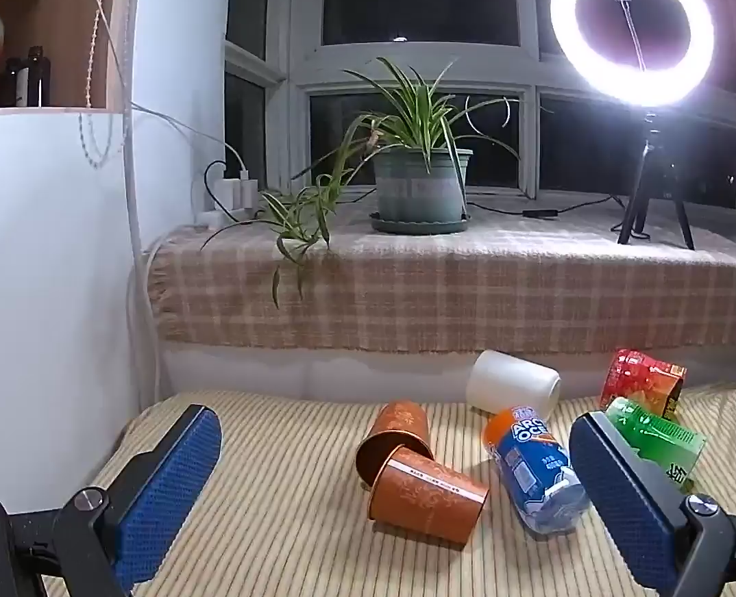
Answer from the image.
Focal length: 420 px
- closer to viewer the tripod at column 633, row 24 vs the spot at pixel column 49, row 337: the spot at pixel column 49, row 337
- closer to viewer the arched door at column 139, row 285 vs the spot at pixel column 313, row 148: not in view
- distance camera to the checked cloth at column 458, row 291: 49.1 cm
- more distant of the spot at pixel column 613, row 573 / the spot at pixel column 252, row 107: the spot at pixel column 252, row 107
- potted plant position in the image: column 421, row 182
